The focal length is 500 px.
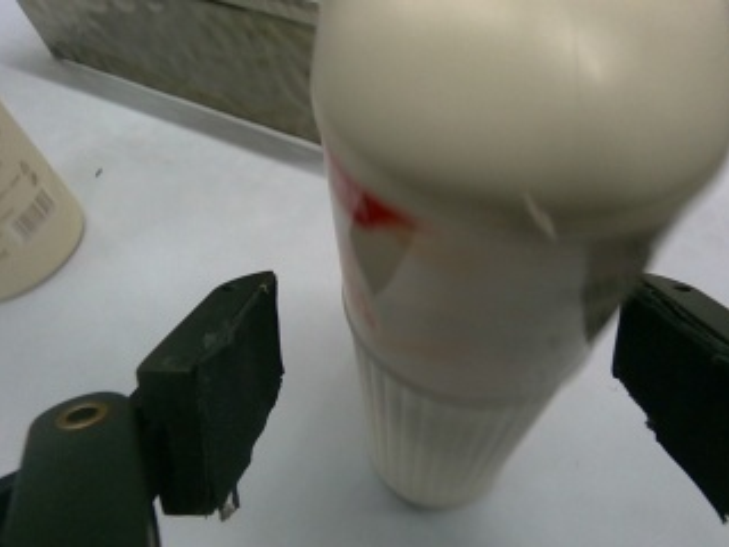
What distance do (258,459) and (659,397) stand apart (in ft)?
0.529

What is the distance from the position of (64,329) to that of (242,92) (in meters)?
0.158

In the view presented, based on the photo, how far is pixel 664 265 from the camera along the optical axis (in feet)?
0.787

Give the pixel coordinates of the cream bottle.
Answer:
(481, 299)

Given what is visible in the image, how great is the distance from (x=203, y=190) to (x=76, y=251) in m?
0.071

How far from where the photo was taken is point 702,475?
0.231 feet

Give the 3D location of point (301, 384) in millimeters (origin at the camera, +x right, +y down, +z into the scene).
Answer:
(-27, 48, 217)

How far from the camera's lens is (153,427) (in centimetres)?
6.8

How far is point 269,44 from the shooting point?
25.4 cm

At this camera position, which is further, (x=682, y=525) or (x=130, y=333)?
(x=130, y=333)

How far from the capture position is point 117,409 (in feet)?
0.218

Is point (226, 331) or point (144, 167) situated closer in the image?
point (226, 331)

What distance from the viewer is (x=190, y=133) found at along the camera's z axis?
316 mm

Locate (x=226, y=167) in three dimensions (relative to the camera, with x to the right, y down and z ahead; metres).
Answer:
(-0.080, -0.062, 0.297)

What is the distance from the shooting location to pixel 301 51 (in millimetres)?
247

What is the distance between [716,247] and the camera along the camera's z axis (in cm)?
24.3

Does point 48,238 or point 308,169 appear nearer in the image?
point 48,238

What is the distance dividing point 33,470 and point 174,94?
1.053 feet
